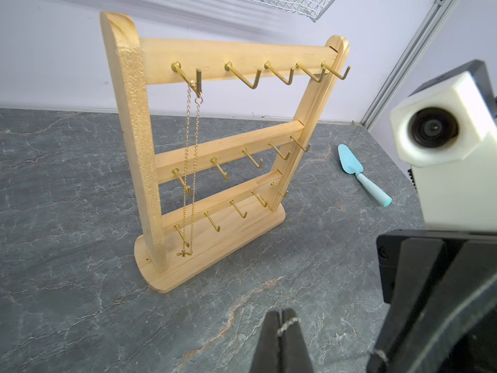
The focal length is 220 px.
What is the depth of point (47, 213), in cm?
31.7
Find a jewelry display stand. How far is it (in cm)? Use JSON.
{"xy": [229, 48], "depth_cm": 16.8}
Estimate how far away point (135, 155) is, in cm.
17.0
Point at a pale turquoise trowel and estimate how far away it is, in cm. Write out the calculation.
Position in the image: (364, 179)
Edges: (338, 149), (386, 206)
Apparent span = √((386 - 338)² + (206 - 149)²) = 75 px
True span ≈ 18.7 cm
Depth = focal length · true span / apparent span = 220 · 18.7 / 75 = 54.9 cm
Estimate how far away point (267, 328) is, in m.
0.08
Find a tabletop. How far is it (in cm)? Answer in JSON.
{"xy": [39, 206], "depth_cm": 31.8}
